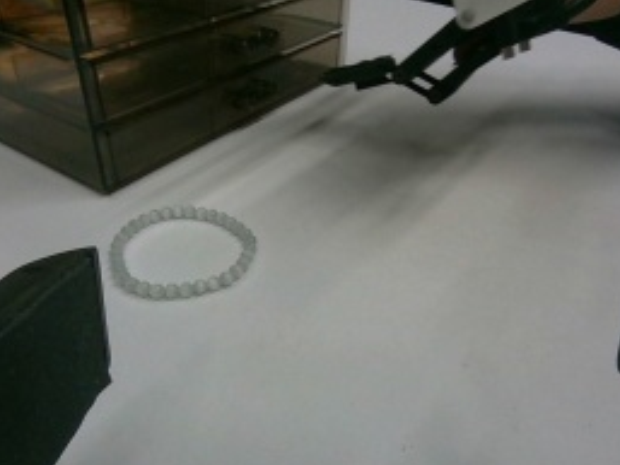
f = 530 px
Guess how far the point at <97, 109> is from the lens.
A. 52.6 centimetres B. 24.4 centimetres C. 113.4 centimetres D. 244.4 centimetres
B. 24.4 centimetres

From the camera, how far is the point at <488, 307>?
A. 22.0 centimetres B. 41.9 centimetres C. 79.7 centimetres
A. 22.0 centimetres

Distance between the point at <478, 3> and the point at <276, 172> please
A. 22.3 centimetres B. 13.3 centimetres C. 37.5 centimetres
B. 13.3 centimetres

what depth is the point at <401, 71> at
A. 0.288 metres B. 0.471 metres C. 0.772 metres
A. 0.288 metres

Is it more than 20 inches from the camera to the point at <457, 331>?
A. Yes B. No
B. No

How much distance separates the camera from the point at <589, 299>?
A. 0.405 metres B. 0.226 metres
B. 0.226 metres

